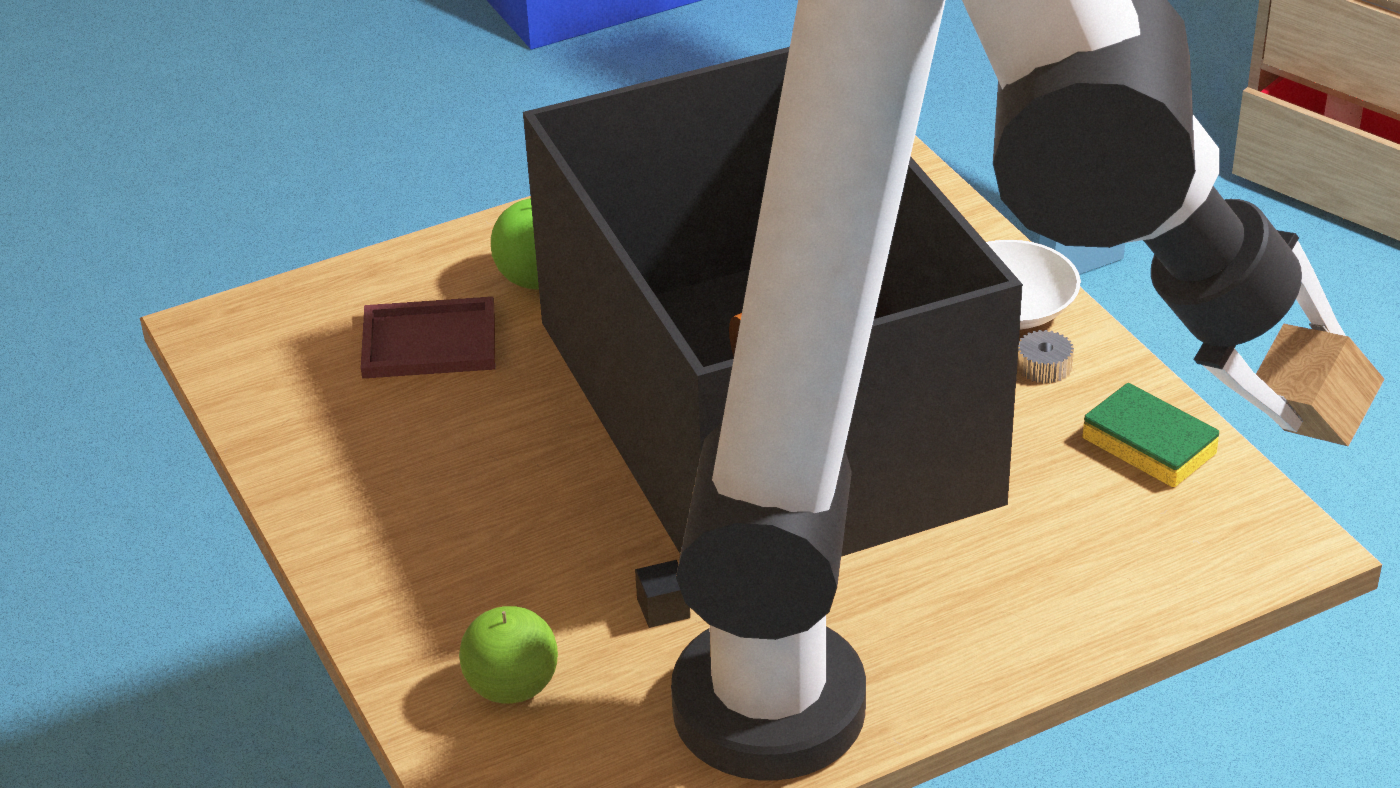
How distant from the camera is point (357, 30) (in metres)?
4.01

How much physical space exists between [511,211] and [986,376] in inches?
20.18

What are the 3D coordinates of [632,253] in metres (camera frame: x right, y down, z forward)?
(-0.059, -0.123, 2.099)

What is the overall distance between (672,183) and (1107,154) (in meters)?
0.83

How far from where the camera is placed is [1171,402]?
6.577 feet

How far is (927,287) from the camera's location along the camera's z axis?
1929mm

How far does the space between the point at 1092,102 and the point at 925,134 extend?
2.47 metres

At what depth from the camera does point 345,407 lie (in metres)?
2.03

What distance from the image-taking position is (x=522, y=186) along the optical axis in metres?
3.64

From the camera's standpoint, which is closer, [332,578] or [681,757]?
[681,757]

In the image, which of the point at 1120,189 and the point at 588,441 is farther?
the point at 588,441

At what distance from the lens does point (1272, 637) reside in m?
2.86

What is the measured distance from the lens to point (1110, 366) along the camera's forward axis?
2.04m

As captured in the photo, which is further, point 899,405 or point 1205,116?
point 1205,116

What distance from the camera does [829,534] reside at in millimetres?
1582

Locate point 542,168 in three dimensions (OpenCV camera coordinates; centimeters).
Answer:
(-12.9, -18.5, 196.4)

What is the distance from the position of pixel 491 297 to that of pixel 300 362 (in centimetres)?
17.8
